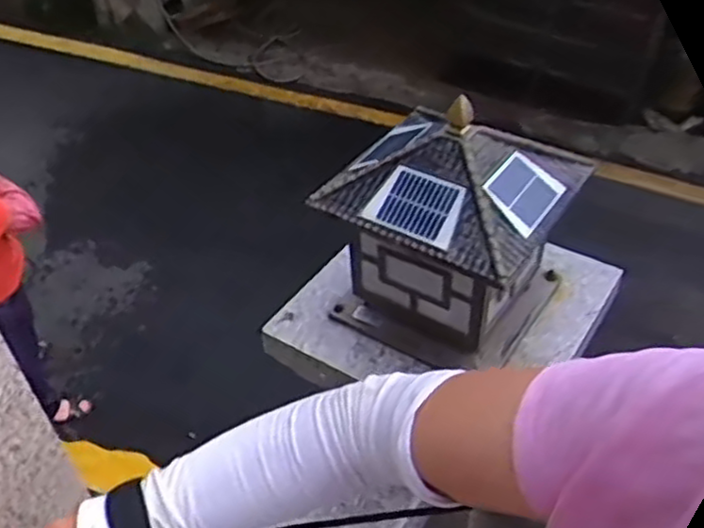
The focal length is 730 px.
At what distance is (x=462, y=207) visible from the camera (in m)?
0.732

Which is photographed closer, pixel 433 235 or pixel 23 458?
pixel 23 458

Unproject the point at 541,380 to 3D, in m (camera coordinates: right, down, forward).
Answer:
(0.092, 0.056, 0.355)

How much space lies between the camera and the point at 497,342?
88.5 centimetres

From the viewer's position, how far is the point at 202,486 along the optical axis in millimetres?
447

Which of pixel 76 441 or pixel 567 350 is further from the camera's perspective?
pixel 76 441

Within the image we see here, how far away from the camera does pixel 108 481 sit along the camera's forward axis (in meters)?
2.428

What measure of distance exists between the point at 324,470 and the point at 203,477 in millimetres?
77

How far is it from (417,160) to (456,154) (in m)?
0.042

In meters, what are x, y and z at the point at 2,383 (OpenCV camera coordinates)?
(-0.247, 0.084, 0.517)

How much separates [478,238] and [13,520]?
1.535 ft

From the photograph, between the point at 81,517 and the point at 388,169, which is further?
the point at 388,169

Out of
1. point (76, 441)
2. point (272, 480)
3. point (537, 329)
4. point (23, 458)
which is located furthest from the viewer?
point (76, 441)

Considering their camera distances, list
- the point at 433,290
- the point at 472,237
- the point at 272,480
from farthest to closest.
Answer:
the point at 433,290, the point at 472,237, the point at 272,480

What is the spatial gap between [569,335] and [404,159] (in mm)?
309

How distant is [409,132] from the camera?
89.2 cm

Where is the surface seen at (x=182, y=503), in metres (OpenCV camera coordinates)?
(-0.103, 0.145, 0.446)

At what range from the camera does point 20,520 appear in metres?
0.550

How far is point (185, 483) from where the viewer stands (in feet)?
1.481

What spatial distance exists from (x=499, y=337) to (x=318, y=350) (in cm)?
22.2

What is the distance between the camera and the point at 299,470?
43.9 centimetres

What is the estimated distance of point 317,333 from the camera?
35.55 inches

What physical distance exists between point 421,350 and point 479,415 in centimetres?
46.2
